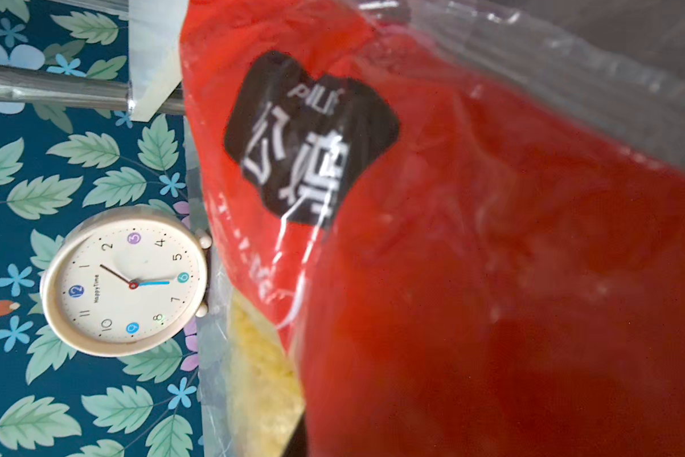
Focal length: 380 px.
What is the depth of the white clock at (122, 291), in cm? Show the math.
Real size ≈ 13.0 cm
Edges: (118, 355), (129, 207)
Size in pixels = sqrt((129 - 118)^2 + (355 - 207)^2) = 148 px
Depth = focal length * real size / size in pixels = 380 * 13.0 / 148 = 33.4 cm
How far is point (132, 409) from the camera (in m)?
0.443
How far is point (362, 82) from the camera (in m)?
0.085
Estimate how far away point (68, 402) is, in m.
0.415
